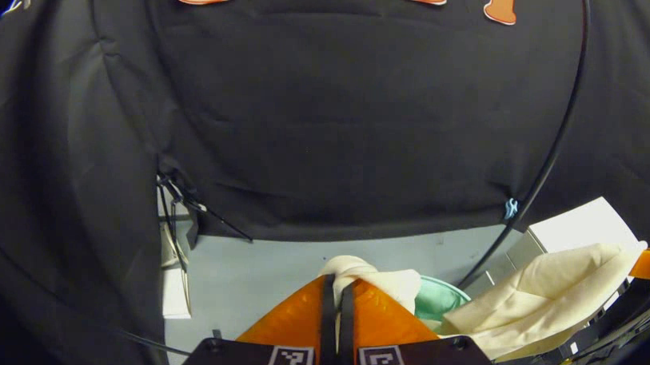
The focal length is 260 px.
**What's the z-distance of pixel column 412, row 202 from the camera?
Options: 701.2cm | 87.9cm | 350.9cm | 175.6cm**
87.9cm

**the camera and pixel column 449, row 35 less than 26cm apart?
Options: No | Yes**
No

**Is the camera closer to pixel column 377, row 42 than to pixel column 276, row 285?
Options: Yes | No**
Yes

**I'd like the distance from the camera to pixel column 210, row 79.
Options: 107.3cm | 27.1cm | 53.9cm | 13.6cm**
53.9cm

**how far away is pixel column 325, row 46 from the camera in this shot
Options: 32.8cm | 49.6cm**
49.6cm

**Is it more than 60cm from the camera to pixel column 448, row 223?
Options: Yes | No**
Yes

